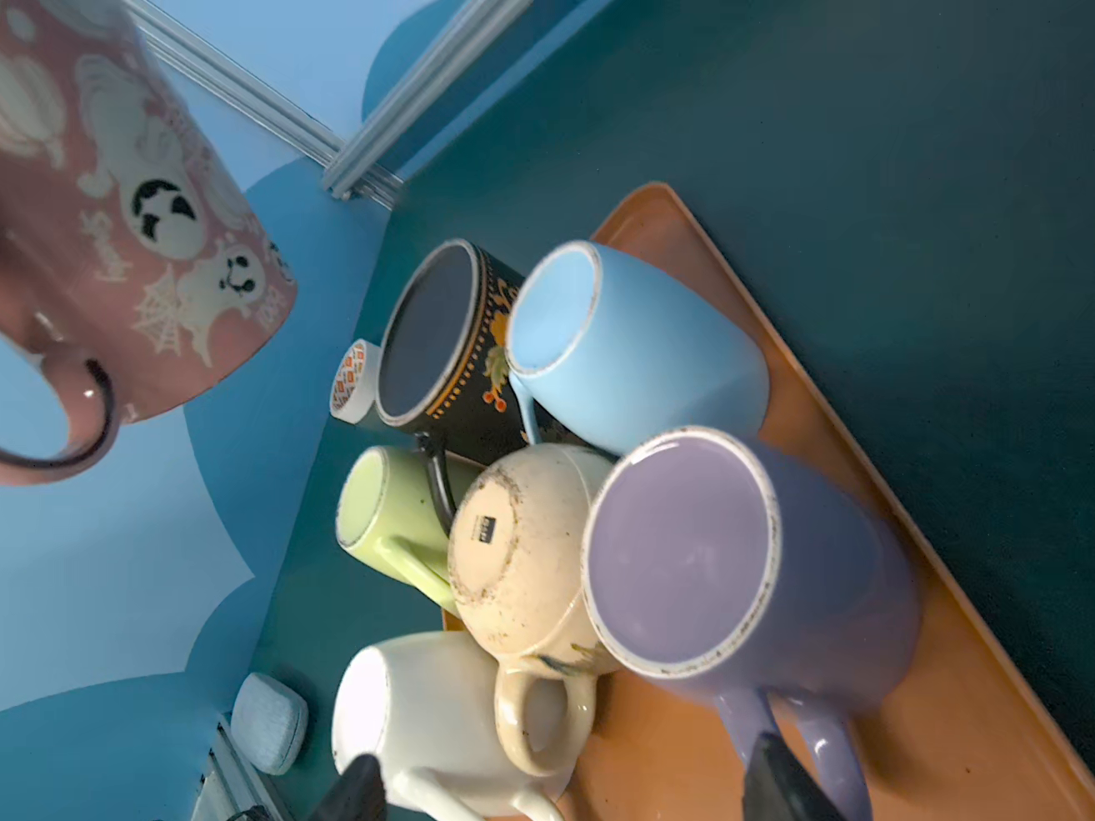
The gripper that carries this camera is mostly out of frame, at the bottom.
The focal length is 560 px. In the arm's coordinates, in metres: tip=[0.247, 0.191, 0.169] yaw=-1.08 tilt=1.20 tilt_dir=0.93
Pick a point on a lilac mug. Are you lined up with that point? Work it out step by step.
Lilac mug: at (747, 581)
Spot straight below the gripper: (844, 790)
Gap right in the image ≈ 0.012 m, after correcting for the viewing angle (in raw pixels, the point is left of the landing spot)
Gap up in the image ≈ 0.045 m
Image right, in the arm's axes = (cos(yaw), sin(yaw)) = (cos(-1.08), sin(-1.08)) = (0.471, -0.882)
Image up, in the arm's axes = (-sin(yaw), cos(yaw)) = (0.882, 0.471)
Move = gap right × image right + gap up × image up = 0.012 × (0.471, -0.882) + 0.045 × (0.882, 0.471) = (0.045, 0.011) m
Target = tip + move = (0.247, 0.191) + (0.045, 0.011) = (0.292, 0.202) m
Distance to move = √(0.045² + 0.011²) = 0.046 m
Lined up (within 0.02 m)? 0.046 ≥ 0.02, so no
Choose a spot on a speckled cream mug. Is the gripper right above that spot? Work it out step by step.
Speckled cream mug: at (525, 505)
Spot straight below the gripper: (844, 790)
Gap right in the image ≈ -0.074 m
Gap up in the image ≈ 0.096 m
Image right, in the arm's axes = (cos(yaw), sin(yaw)) = (cos(-1.08), sin(-1.08)) = (0.471, -0.882)
Image up, in the arm's axes = (-sin(yaw), cos(yaw)) = (0.882, 0.471)
Move = gap right × image right + gap up × image up = -0.074 × (0.471, -0.882) + 0.096 × (0.882, 0.471) = (0.050, 0.110) m
Target = tip + move = (0.247, 0.191) + (0.050, 0.110) = (0.297, 0.301) m
Distance to move = √(0.050² + 0.110²) = 0.121 m
Lined up (within 0.02 m)? 0.121 ≥ 0.02, so no
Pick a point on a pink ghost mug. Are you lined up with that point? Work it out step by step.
Pink ghost mug: at (13, 102)
Spot straight below the gripper: (844, 790)
Gap right in the image ≈ -0.067 m
Gap up in the image ≈ 0.138 m
Image right, in the arm's axes = (cos(yaw), sin(yaw)) = (cos(-1.08), sin(-1.08)) = (0.471, -0.882)
Image up, in the arm's axes = (-sin(yaw), cos(yaw)) = (0.882, 0.471)
Move = gap right × image right + gap up × image up = -0.067 × (0.471, -0.882) + 0.138 × (0.882, 0.471) = (0.090, 0.124) m
Target = tip + move = (0.247, 0.191) + (0.090, 0.124) = (0.337, 0.315) m
Distance to move = √(0.090² + 0.124²) = 0.153 m
Lined up (within 0.02 m)? 0.153 ≥ 0.02, so no
